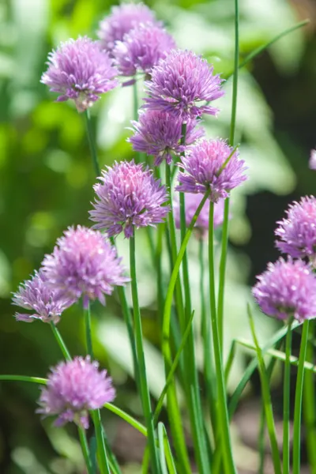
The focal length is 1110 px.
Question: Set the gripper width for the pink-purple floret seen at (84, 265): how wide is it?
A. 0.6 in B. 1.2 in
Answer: B

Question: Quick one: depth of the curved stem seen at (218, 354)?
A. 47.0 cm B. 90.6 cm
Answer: A

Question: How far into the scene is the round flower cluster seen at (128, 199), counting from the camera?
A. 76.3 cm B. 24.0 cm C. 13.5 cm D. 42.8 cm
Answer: D

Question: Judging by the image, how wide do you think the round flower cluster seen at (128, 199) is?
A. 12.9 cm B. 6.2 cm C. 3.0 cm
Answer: C

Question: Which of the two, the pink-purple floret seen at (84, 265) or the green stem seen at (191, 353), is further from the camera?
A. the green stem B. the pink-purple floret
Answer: A

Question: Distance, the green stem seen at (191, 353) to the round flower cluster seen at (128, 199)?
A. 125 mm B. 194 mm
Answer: A

